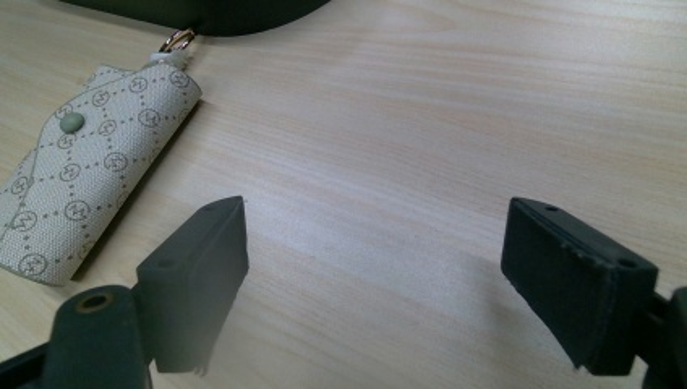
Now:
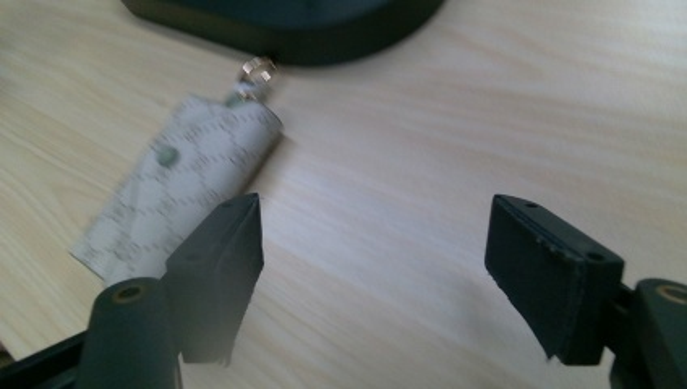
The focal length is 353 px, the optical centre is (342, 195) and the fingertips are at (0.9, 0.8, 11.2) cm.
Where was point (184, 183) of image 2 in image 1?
[88, 147]
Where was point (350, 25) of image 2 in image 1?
out of view
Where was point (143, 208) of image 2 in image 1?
[41, 175]
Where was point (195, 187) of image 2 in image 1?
[100, 150]
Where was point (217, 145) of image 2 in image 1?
[128, 108]
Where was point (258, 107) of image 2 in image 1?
[175, 72]
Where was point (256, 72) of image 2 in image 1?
[176, 42]
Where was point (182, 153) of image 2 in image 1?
[87, 118]
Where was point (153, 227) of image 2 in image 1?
[52, 194]
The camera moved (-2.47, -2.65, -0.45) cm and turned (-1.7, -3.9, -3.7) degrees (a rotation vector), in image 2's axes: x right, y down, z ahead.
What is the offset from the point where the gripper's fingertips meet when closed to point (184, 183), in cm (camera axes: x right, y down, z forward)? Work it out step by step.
In image 1: (88, 147)
Lens distortion: small
Corrected for the turn = (88, 147) rotated by (1.7, 3.9, 3.7) degrees = (125, 124)
Shift in x = 125 − 184 = -59 px
Pixels from centre = 125 − 342 = -217 px
Depth = (focal length × move right − pixels from centre × move ahead) ÷ shift = (353 × (-2.47) − (-217) × (-0.45)) ÷ (-59) = (-871.91 − 97.65) ÷ (-59) = -969.56 ÷ (-59) = 16.4 cm
Right of the camera = (x − centre x) × depth ÷ focal length = (184 − 342) × 16.4 ÷ 353 = -7.3 cm
Down from the camera = (y − centre y) × depth ÷ focal length = (183 − 195) × 16.4 ÷ 353 = -0.6 cm
From the fingertips = (right, down, depth) − fingertips = (-7.3, -0.6, 16.4) − (0.9, 0.8, 11.2) = (-8.2, -1.4, 5.2) cm
Between the fingers? no
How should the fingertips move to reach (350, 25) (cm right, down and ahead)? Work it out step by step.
In image 1: out of view, so can't triangulate
Estimated depth ≈ 18.0 cm
Right of the camera = (x − centre x) × depth ÷ focal length = (350 − 342) × 18.0 ÷ 353 = 0.4 cm
Down from the camera = (y − centre y) × depth ÷ focal length = (25 − 195) × 18.0 ÷ 353 = -8.7 cm
From the fingertips = (right, down, depth) − fingertips = (0.4, -8.7, 18.0) − (0.9, 0.8, 11.2) = (-0.5, -9.5, 6.8) cm
Between the fingers? no
